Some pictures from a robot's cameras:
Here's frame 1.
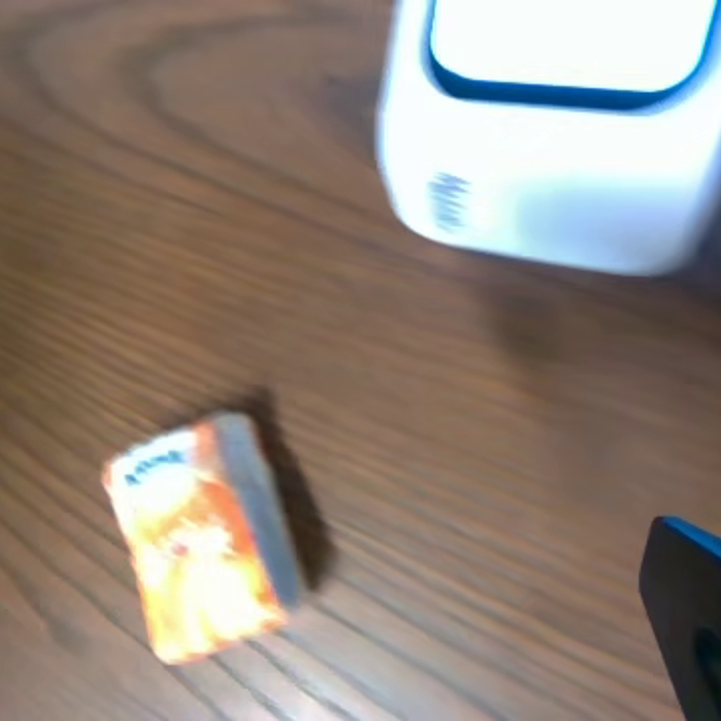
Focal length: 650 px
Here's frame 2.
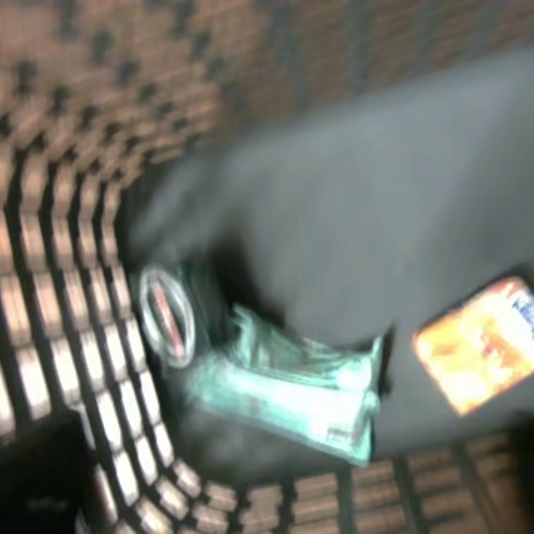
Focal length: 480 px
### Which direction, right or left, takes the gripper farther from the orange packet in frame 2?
left

